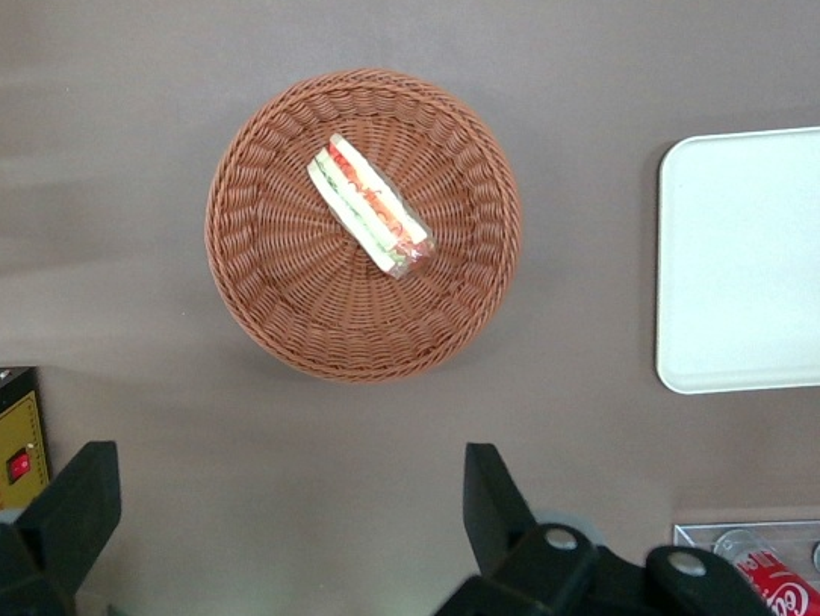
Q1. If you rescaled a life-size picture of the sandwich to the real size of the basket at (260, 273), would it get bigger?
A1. Yes.

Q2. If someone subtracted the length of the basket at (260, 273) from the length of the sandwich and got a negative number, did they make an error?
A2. No.

